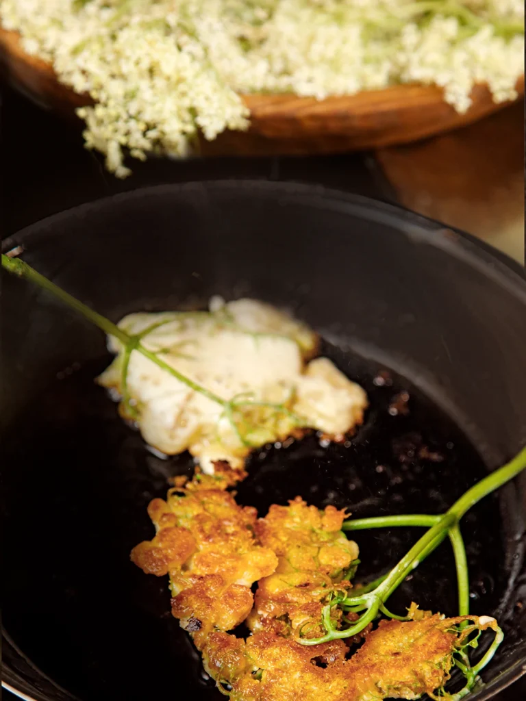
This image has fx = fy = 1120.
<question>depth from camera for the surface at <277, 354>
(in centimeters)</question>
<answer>Depth: 39.1 cm.</answer>
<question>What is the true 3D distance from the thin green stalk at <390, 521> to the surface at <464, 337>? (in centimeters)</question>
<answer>Somewhere around 8.0 cm.</answer>
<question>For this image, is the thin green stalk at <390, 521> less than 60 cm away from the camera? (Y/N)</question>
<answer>Y</answer>
